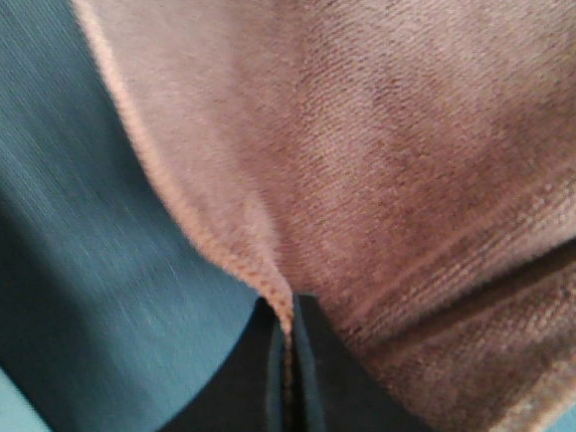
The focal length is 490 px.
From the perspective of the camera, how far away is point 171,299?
187 mm

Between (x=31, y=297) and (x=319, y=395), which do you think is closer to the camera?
(x=319, y=395)

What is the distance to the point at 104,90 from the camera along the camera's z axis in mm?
158

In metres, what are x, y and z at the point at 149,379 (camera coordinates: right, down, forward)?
(-0.055, 0.064, 0.198)

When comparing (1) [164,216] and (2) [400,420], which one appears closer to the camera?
(2) [400,420]

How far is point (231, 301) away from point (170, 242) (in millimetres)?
33

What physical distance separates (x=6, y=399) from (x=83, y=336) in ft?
0.112

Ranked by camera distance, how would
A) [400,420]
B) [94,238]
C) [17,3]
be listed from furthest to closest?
[94,238] > [17,3] > [400,420]

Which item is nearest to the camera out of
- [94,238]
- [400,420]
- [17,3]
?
[400,420]

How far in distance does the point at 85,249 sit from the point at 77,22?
7.6 centimetres

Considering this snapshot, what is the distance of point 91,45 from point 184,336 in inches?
4.27

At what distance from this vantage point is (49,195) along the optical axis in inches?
6.69

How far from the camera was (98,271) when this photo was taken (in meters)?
0.181

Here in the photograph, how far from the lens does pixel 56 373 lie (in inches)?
7.66

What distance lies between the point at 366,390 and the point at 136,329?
0.133 m

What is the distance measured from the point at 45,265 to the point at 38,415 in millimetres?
64

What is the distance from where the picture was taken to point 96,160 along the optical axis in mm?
167

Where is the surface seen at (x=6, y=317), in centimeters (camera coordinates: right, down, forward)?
(-10.4, 3.8, 18.5)

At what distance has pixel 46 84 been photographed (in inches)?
6.20

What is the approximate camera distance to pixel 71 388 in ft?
0.648

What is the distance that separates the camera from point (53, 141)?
0.164 metres

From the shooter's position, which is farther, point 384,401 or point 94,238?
point 94,238

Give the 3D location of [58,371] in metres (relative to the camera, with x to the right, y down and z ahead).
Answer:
(-0.088, 0.060, 0.194)
